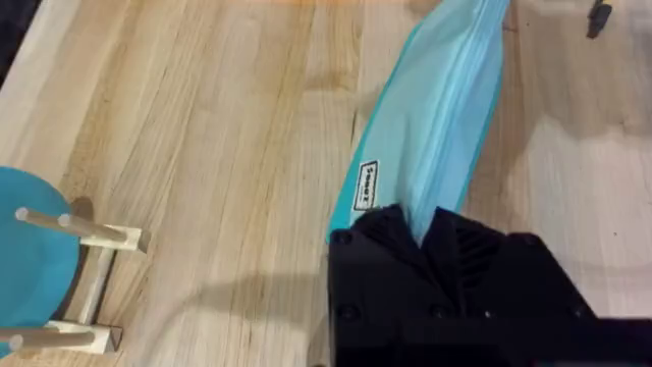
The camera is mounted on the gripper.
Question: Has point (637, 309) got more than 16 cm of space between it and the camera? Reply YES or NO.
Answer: YES

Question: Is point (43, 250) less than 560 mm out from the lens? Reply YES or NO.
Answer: YES

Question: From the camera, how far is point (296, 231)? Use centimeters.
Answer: Approx. 27.5 cm

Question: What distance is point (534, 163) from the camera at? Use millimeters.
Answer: Approx. 284 mm

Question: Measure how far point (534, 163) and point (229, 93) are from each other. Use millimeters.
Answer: Approx. 252 mm

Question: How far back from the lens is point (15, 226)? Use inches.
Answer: Approx. 8.7 in

